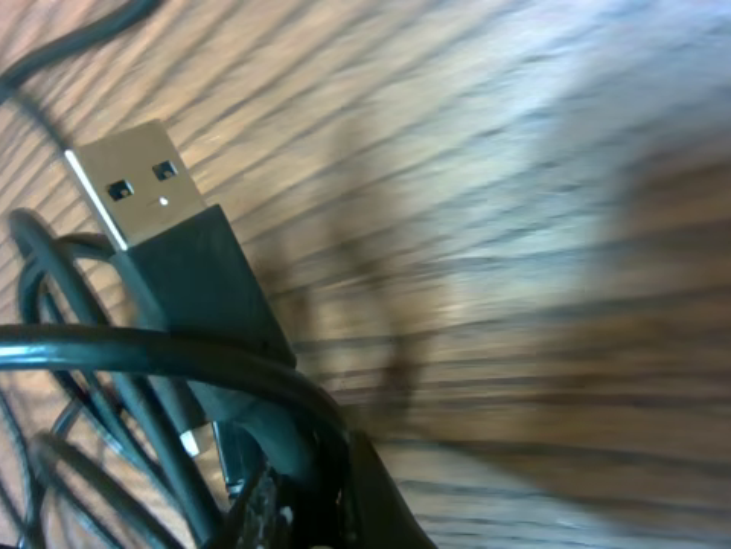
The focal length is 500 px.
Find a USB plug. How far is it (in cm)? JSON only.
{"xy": [145, 182], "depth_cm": 8.0}
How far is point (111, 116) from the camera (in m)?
0.14
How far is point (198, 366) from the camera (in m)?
0.07
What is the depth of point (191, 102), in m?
0.12
